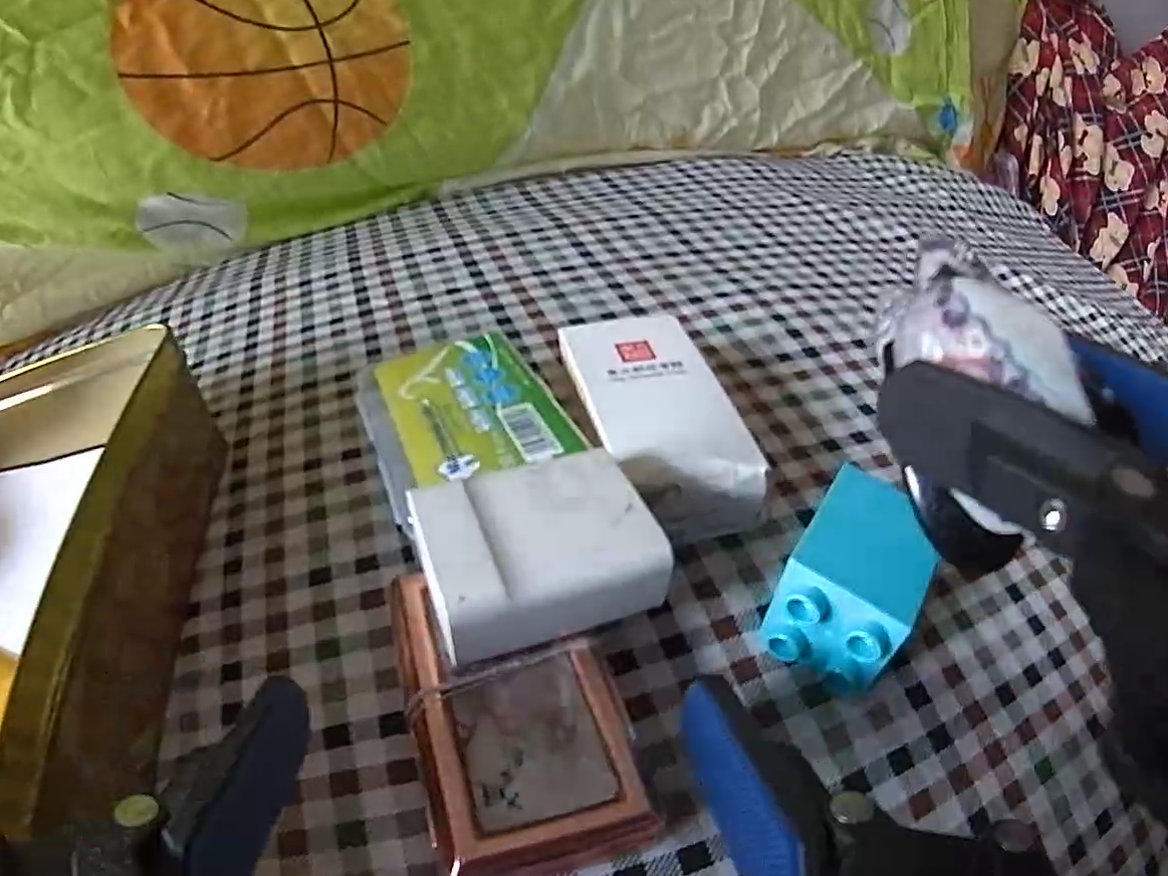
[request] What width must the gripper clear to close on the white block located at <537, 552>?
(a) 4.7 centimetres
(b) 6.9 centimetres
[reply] a
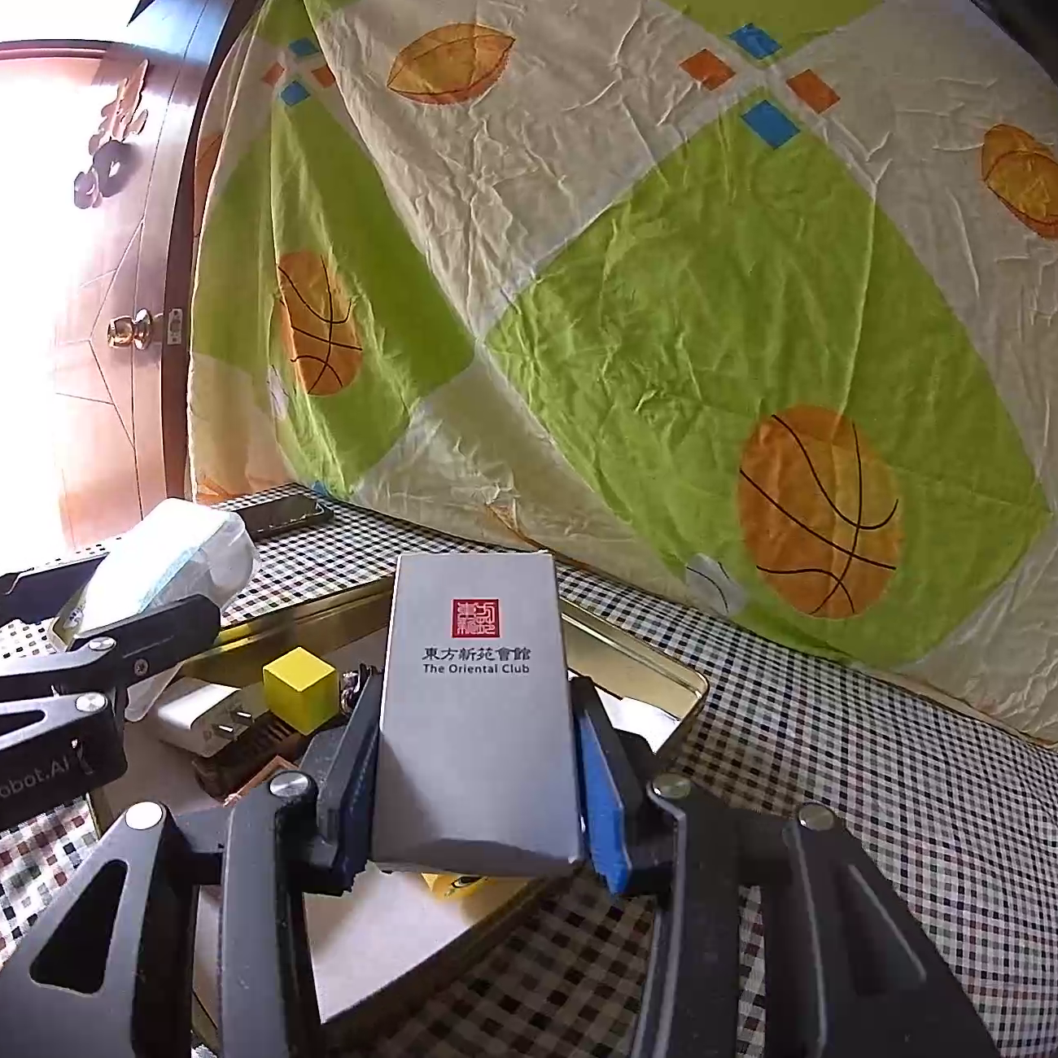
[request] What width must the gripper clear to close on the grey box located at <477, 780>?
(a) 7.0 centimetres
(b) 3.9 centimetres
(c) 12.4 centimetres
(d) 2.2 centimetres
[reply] b
